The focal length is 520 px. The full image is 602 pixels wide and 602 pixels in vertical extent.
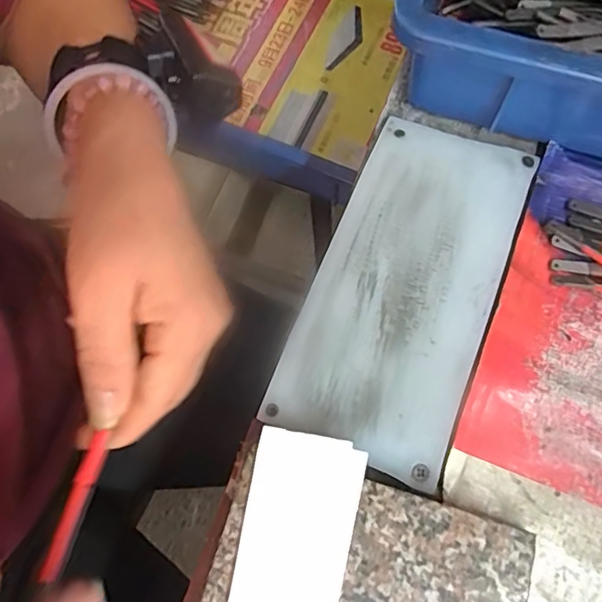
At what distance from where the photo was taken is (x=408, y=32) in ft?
0.840

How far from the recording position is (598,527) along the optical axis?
25.1cm

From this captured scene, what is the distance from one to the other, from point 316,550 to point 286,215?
2.789 feet

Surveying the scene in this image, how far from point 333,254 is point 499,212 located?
0.098 m

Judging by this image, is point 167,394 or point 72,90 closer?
point 167,394

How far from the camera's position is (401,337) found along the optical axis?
0.276 metres

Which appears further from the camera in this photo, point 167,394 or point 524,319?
point 524,319

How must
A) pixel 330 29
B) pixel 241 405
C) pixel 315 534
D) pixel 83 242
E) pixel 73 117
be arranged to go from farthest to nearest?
pixel 241 405 → pixel 330 29 → pixel 73 117 → pixel 315 534 → pixel 83 242

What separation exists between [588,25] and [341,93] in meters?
0.296

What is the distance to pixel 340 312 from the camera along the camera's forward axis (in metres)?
0.282

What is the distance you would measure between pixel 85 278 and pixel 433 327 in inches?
6.77

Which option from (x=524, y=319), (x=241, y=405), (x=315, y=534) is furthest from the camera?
(x=241, y=405)

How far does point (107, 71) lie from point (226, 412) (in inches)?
32.38

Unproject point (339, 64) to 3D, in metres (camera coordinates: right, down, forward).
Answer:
(0.041, -0.251, 0.554)

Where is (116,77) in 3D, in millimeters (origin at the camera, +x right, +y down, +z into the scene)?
(-90, -110, 256)

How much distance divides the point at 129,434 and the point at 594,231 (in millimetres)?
269

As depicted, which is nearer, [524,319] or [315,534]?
[315,534]

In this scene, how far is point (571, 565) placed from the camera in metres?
0.245

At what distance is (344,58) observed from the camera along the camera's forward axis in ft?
1.831

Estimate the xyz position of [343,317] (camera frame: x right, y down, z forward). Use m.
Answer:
(0.023, 0.009, 0.281)

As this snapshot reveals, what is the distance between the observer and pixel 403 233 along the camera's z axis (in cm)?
29.5

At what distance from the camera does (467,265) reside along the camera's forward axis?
28.8 centimetres

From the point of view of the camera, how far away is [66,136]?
26.1cm
